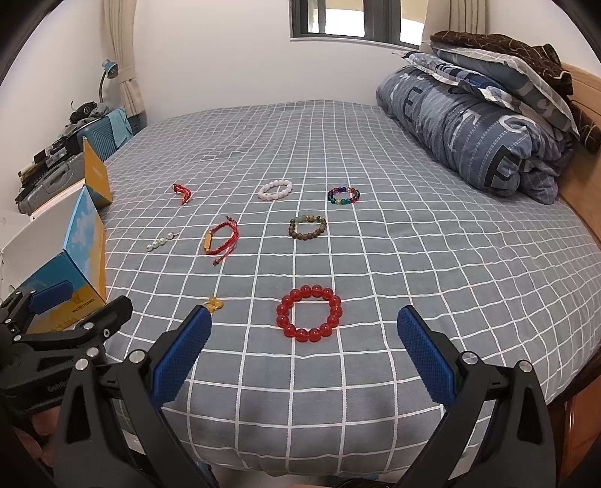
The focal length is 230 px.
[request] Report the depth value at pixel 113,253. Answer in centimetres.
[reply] About 32 cm.
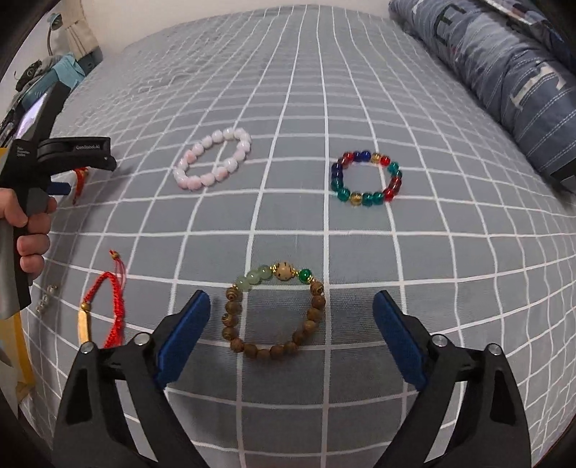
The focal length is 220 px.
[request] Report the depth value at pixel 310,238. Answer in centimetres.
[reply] About 15 cm.
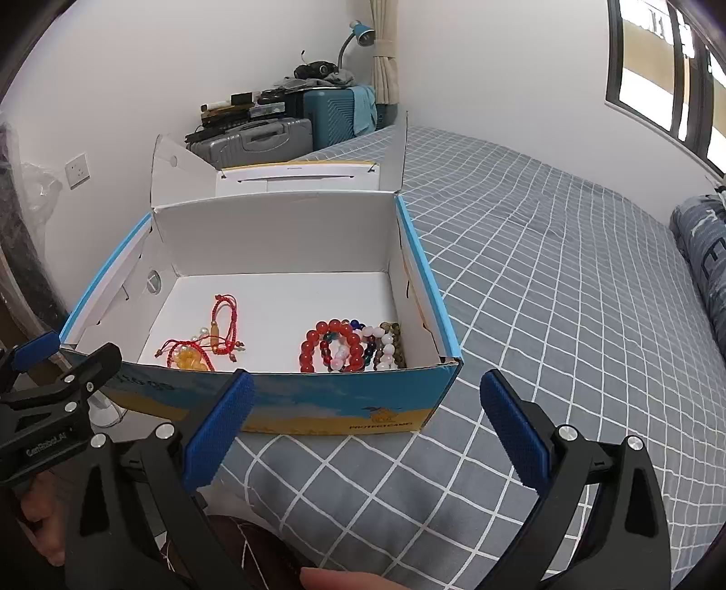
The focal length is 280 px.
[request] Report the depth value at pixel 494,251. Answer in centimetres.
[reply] About 47 cm.
